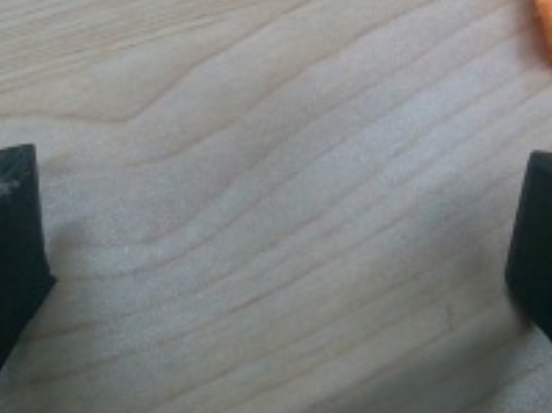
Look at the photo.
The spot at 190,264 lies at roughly 101 millimeters from the camera.
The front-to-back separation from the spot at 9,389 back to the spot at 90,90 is 22 millimeters.
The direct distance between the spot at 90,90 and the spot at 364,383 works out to 72 millimeters.
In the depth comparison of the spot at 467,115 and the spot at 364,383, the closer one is the spot at 364,383.
